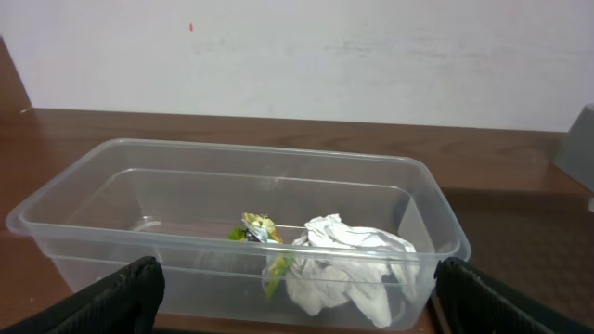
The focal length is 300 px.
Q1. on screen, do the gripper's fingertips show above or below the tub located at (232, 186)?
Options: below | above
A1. below

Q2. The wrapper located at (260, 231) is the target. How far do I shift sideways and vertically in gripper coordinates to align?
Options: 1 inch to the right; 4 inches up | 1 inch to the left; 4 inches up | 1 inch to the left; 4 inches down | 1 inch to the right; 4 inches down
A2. 1 inch to the left; 4 inches down

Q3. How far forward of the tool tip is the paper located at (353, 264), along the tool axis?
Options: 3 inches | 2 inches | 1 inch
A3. 3 inches

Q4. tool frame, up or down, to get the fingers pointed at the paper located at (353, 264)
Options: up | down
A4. down

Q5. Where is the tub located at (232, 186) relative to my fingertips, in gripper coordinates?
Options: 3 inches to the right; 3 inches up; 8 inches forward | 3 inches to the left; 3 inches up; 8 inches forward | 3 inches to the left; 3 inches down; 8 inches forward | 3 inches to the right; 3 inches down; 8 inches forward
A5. 3 inches to the left; 3 inches down; 8 inches forward

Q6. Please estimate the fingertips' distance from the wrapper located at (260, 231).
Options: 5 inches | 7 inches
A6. 7 inches

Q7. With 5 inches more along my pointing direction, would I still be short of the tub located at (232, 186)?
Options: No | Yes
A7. Yes

